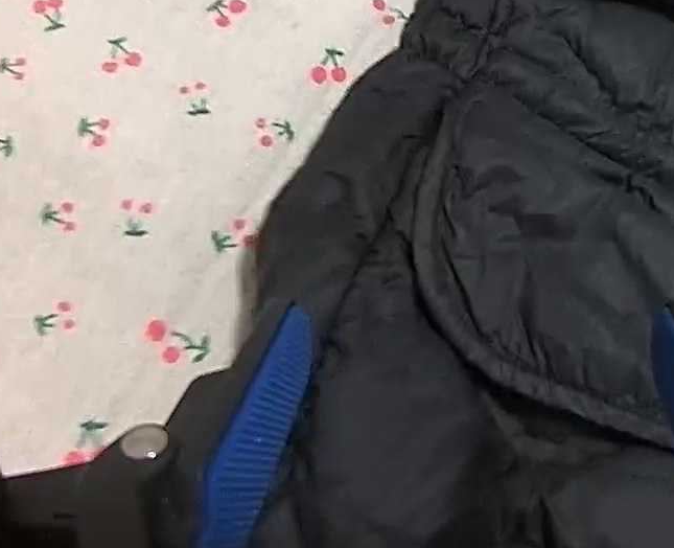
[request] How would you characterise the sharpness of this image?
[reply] The image is somewhat soft, with fine details slightly blurred.
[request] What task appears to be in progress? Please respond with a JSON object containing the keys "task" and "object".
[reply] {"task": "positioning a gripper over a garment, possibly to grasp or fold it", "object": "dark padded garment"}
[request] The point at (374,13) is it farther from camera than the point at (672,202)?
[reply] yep
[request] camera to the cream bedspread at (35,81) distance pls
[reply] 7.7 inches
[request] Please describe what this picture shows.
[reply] The picture shows a dark, padded garment lying on a cream fabric printed with red cherries, with the blue-tipped jaws of a gripper visible at the lower and right edges.
